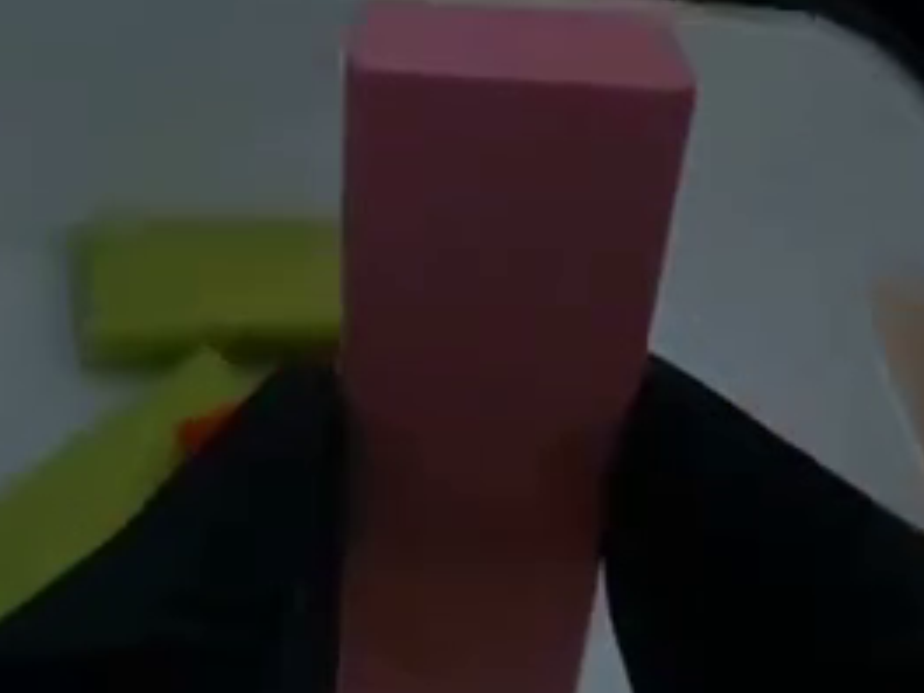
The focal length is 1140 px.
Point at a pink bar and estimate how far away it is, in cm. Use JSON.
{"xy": [498, 348], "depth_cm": 8.9}
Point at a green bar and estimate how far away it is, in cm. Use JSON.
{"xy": [201, 281], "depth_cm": 21.0}
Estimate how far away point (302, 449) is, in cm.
8.3
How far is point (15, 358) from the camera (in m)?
0.207
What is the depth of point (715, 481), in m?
0.078
